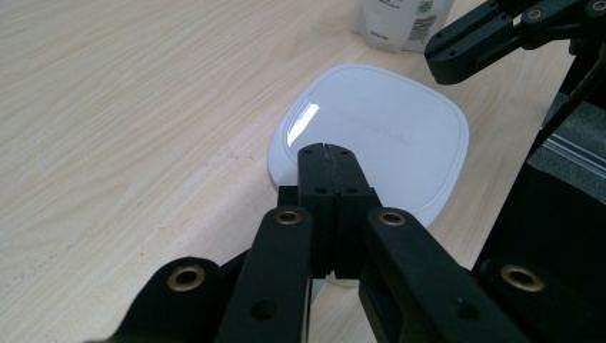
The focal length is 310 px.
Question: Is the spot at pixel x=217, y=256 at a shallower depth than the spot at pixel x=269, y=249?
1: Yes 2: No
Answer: 2

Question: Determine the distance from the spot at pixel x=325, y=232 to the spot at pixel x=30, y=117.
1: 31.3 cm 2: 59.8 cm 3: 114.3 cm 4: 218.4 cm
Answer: 1

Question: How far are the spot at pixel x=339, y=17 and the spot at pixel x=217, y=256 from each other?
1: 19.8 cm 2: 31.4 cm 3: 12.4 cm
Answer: 2

